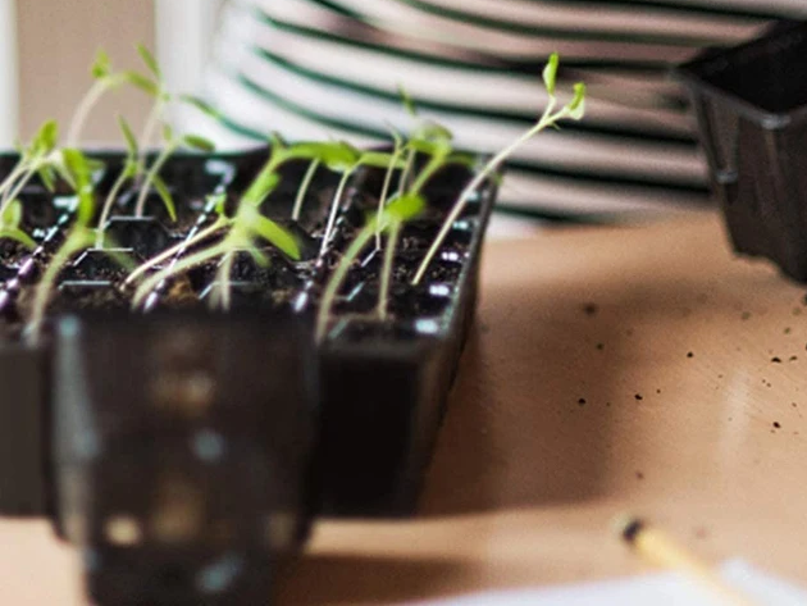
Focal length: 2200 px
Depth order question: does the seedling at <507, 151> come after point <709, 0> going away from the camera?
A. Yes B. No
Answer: B. No
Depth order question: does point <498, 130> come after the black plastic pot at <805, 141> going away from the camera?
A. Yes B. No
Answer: A. Yes
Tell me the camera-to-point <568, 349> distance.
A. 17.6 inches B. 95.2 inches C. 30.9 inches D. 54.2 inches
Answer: C. 30.9 inches
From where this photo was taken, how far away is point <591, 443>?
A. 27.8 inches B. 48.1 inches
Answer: A. 27.8 inches
